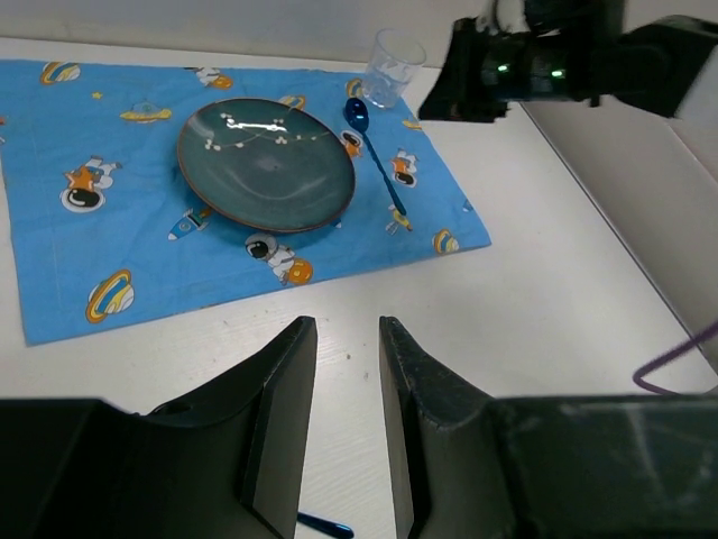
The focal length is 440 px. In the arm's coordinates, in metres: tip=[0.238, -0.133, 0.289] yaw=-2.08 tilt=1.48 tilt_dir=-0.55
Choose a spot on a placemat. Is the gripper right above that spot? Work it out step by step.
Placemat: at (118, 246)
Where the gripper would land: (243, 468)
Offset right in the picture: about -0.149 m
Offset up in the picture: about 0.195 m
Picture right, in the arm's axes = (cos(yaw), sin(yaw)) = (cos(-2.08), sin(-2.08)) = (-0.487, -0.873)
Picture up, in the arm's axes = (-sin(yaw), cos(yaw)) = (0.873, -0.487)
Move = offset right * picture right + offset up * picture up = -0.149 * (-0.487, -0.873) + 0.195 * (0.873, -0.487) = (0.243, 0.035) m
New position = tip + move = (0.238, -0.133) + (0.243, 0.035) = (0.481, -0.098) m
Length of the move = sqrt(0.243^2 + 0.035^2) = 0.246 m
Lined up (within 0.02 m)? 0.246 >= 0.02, so no
